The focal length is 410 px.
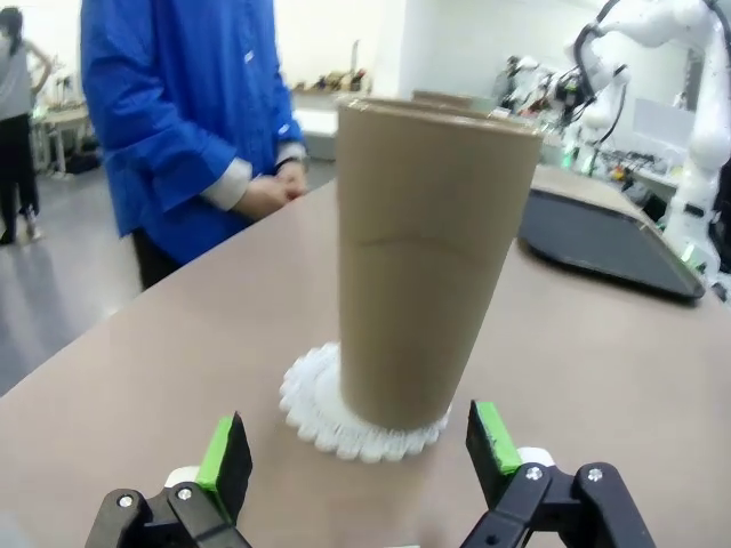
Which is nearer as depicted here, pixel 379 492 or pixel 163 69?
pixel 379 492

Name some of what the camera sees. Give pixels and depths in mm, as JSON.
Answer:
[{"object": "tan cup", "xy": [425, 257], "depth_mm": 148}, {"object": "scalloped white coaster", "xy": [311, 402], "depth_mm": 222}]

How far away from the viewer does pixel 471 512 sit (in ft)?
0.552

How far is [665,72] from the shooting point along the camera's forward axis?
3245mm

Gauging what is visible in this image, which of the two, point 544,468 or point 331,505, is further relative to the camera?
point 331,505

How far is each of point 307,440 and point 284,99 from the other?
72.8cm

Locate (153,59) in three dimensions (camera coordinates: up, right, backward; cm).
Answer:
(30.5, -29.2, -46.3)

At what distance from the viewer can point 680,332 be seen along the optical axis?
325mm

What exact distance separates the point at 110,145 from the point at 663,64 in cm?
501.8

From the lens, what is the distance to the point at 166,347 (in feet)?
0.822

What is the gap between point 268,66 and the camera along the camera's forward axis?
0.660 metres

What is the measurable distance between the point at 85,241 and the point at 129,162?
2.350 meters

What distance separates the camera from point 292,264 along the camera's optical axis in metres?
0.372

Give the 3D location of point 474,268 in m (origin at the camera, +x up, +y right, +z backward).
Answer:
(0.004, 0.042, -0.154)

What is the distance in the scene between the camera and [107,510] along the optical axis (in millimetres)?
75

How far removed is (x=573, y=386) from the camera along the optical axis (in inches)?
9.96

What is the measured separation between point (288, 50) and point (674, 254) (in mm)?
4104

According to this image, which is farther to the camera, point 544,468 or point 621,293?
point 621,293
